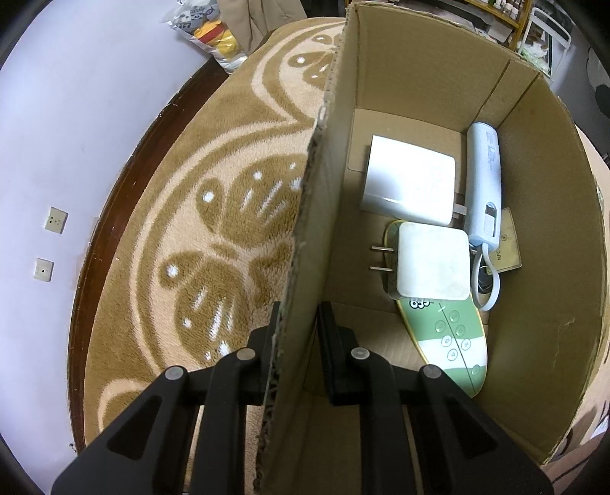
**Which has the larger depth value, the spot at (467, 293) or the spot at (140, 276)?**
the spot at (140, 276)

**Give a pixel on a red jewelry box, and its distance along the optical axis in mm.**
red jewelry box not visible

**What depth does the camera see the spot at (159, 130) at? Roughly is fine.**
approx. 771 millimetres

